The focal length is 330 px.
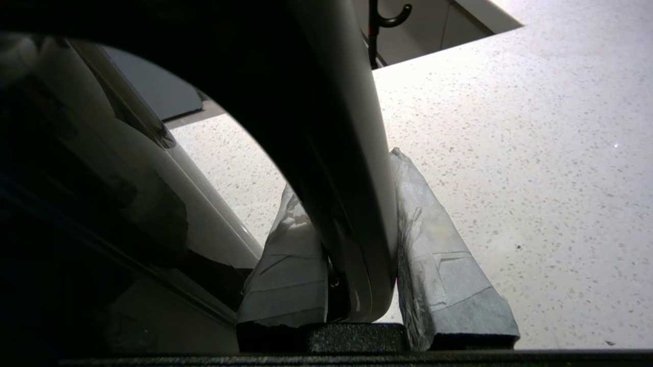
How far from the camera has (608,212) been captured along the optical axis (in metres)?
0.291

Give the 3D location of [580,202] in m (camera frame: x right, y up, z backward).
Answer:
(0.233, -0.016, -0.301)

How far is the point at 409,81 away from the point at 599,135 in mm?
215

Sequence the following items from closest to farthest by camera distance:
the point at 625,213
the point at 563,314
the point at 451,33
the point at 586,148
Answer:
the point at 563,314, the point at 625,213, the point at 586,148, the point at 451,33

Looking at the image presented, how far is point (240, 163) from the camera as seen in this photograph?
0.379m

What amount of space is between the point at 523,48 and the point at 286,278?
0.501 m

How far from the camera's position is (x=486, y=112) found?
14.95 inches

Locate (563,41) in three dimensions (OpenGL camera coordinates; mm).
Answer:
(319, 195, -441)

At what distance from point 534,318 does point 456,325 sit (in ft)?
0.789

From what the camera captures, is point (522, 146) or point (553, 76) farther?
point (553, 76)

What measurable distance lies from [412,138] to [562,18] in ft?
1.083

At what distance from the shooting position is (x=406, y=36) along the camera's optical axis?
0.811m

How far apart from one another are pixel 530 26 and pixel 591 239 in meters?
0.344

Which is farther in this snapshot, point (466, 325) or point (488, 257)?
point (488, 257)

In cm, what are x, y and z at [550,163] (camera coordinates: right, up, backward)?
(22.4, 2.2, -32.9)

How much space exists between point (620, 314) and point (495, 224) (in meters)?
0.106

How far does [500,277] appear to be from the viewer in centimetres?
26.9

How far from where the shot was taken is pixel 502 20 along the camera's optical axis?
504 mm

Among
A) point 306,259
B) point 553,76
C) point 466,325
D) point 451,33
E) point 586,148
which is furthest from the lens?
point 451,33

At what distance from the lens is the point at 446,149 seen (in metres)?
0.354

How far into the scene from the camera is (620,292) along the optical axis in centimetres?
25.2

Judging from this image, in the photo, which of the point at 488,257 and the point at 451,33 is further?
the point at 451,33

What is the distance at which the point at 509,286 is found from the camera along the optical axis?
10.39 inches
